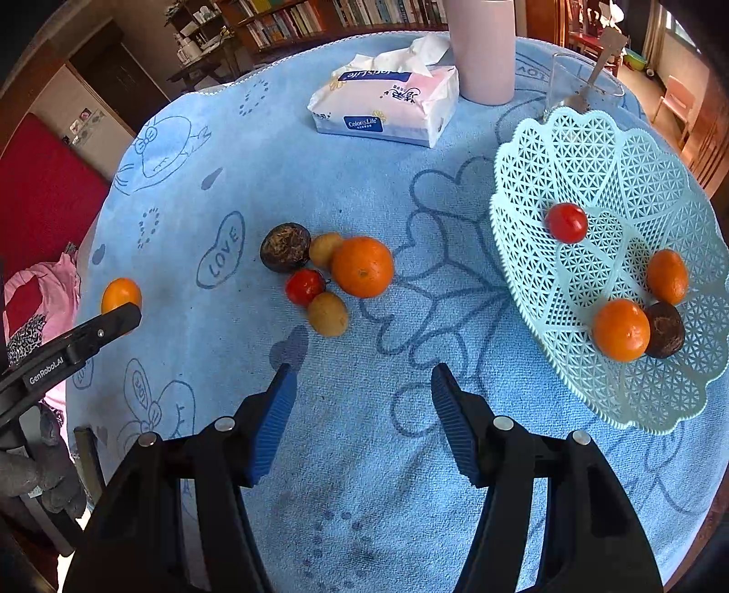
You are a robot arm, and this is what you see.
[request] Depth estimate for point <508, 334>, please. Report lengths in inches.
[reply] It's about 6.0 in away.
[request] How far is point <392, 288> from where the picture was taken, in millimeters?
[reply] Close to 184 mm.
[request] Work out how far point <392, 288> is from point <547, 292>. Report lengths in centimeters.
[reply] Looks like 10.2 cm.
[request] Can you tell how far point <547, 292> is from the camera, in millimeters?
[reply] Roughly 144 mm.
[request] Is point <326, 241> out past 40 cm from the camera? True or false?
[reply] false
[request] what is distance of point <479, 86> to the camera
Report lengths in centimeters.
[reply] 19.9 cm or so.
